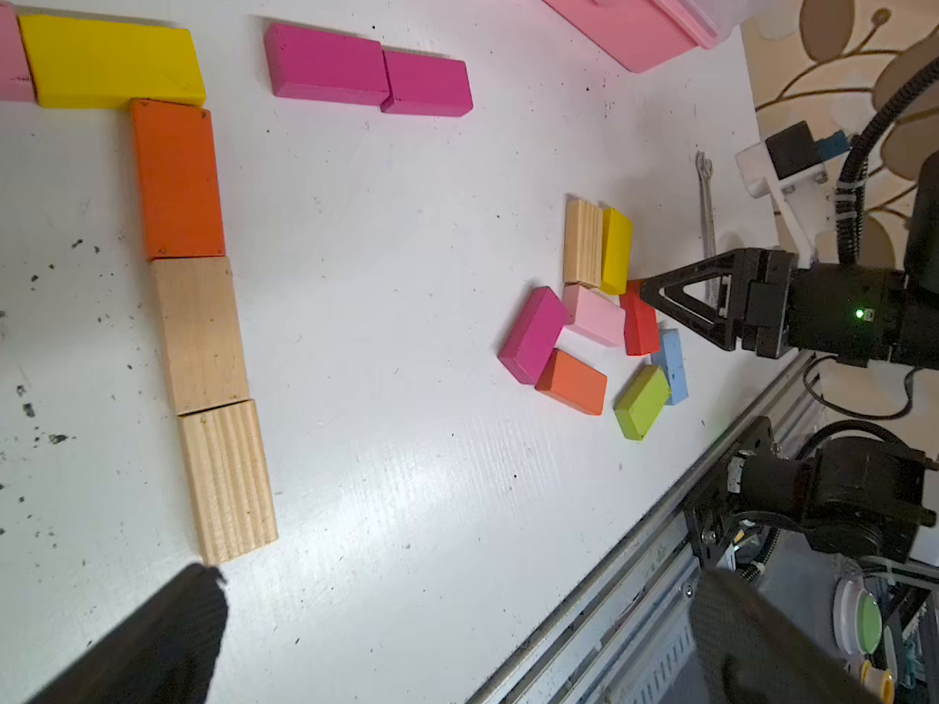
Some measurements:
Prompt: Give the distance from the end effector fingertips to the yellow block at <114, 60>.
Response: Roughly 0.220 metres

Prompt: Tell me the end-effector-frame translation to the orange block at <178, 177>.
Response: 0.117 metres left / 0.044 metres up / 0.142 metres forward

